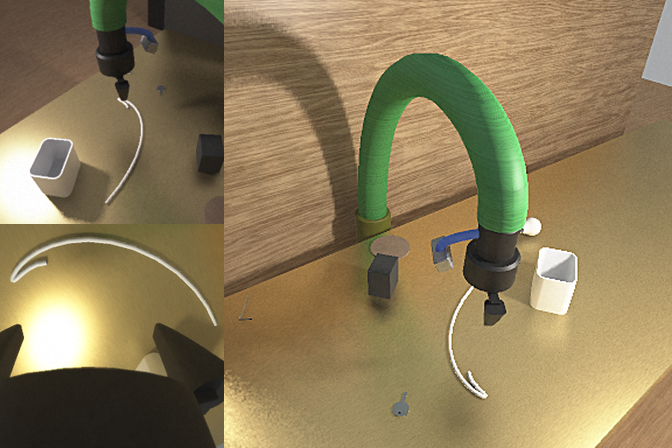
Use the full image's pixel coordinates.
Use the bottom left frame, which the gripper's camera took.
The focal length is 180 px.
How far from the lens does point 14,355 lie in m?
0.098

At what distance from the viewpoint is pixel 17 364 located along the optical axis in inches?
11.36

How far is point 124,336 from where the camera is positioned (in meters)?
0.281

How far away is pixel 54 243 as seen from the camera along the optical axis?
0.591ft

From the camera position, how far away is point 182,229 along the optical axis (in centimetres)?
19.6

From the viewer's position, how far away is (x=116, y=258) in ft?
0.683
